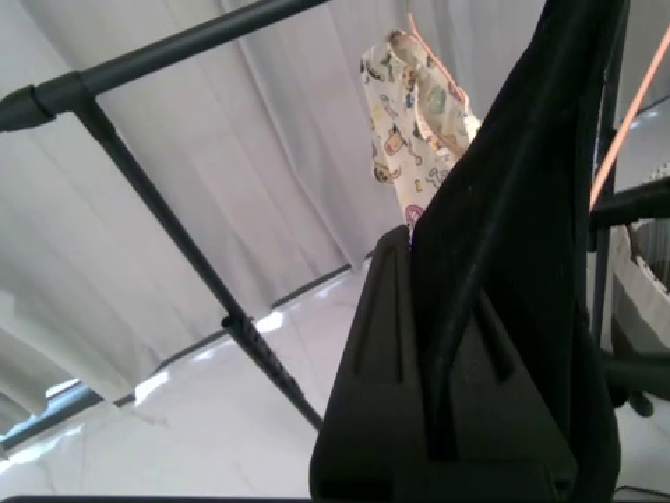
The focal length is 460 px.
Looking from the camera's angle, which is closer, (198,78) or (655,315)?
(655,315)

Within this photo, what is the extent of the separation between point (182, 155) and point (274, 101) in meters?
0.311

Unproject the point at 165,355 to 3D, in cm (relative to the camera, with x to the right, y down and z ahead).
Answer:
(-61.0, 37.9, 170.2)

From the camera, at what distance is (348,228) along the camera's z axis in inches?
66.17

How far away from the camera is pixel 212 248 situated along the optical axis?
1.543 m

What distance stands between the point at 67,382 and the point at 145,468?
438mm

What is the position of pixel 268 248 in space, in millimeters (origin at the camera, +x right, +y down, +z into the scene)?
(-231, -12, 1651)

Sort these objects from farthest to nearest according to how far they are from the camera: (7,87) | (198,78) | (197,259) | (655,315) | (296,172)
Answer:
(296,172) > (198,78) > (7,87) > (655,315) > (197,259)

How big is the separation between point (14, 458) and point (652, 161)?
258.9 centimetres

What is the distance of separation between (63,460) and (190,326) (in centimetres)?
57.6

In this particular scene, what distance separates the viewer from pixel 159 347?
1.688 m

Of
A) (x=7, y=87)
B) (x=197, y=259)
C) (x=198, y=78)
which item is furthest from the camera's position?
(x=198, y=78)

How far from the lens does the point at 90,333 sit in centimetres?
152.3

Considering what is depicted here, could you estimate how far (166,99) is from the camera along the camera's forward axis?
1256 millimetres

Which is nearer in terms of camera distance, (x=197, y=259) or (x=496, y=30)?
(x=197, y=259)

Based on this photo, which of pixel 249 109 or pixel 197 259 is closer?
pixel 197 259

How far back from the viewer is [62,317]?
1.446 metres

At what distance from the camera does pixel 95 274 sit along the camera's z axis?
4.802 feet

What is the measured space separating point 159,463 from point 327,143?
1142 mm

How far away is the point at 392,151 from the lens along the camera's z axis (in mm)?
722

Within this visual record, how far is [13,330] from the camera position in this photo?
133.3cm

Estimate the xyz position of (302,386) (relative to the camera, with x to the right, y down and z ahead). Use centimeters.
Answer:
(-10.1, 43.7, 148.1)

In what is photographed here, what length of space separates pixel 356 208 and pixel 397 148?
0.986m
